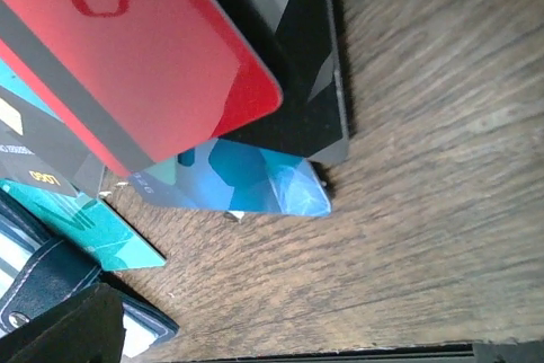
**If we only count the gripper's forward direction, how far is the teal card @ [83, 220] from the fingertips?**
4.8cm.

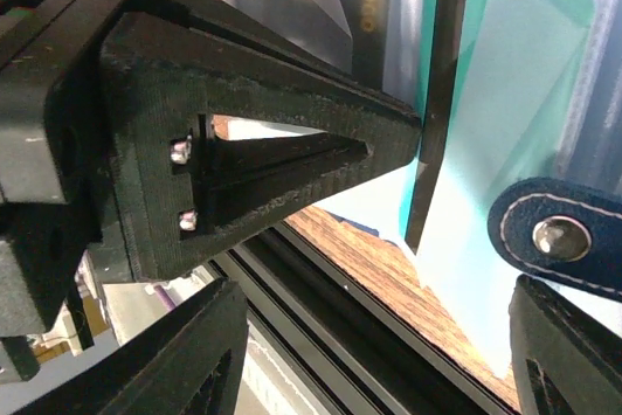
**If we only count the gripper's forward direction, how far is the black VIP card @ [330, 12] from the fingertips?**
6.5cm.

